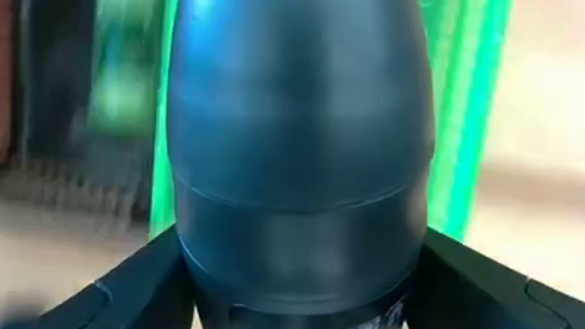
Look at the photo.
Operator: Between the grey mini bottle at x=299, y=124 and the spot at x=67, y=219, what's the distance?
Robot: 22.1 cm
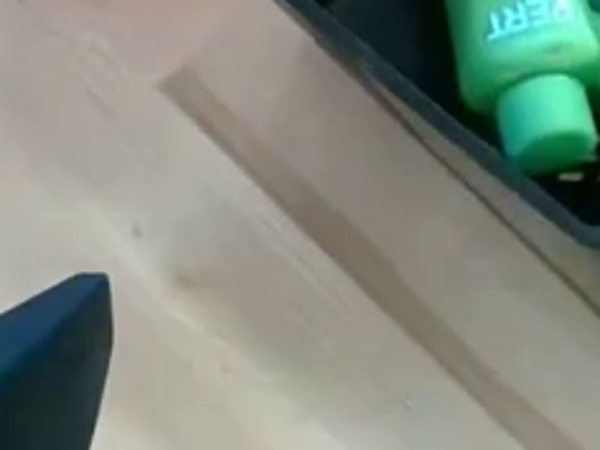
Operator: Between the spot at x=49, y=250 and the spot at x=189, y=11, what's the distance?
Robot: 8.3 cm
